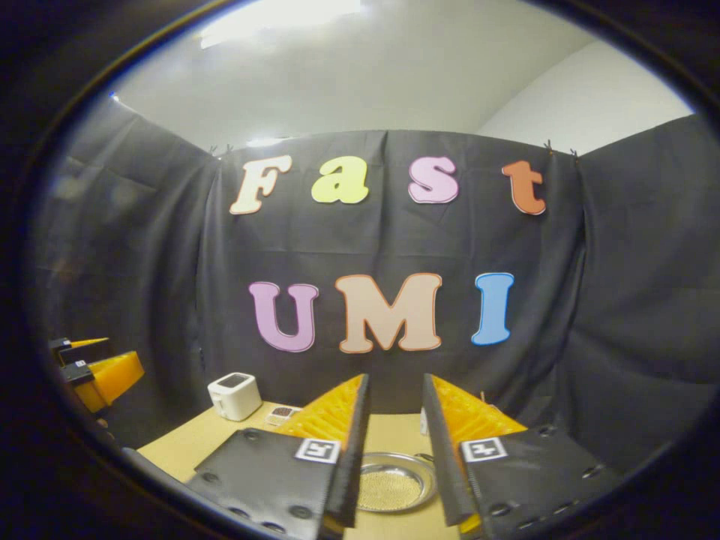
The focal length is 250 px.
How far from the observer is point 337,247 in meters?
0.916

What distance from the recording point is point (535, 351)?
0.758 m

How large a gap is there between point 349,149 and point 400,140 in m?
0.252

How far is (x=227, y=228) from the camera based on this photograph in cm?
100.4

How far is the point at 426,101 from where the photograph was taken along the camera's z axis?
206.4 cm

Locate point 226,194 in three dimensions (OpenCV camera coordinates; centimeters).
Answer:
(-69.0, -42.8, 103.8)

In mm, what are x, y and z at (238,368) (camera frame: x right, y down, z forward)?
(-550, 476, 883)

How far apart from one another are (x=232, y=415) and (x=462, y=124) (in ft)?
12.216

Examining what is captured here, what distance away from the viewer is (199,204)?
1.016 m

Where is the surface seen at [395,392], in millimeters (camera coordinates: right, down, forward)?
(124, 548, 829)

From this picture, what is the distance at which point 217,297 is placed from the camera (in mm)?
950

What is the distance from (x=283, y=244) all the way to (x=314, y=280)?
219mm

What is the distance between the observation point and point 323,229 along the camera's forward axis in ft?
3.043

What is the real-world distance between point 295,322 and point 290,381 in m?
0.286

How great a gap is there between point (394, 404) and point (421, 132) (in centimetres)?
143.6

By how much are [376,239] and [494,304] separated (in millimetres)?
538

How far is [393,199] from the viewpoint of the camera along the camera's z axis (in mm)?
935

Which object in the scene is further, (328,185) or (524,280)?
(328,185)

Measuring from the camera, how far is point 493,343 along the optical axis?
2.593ft
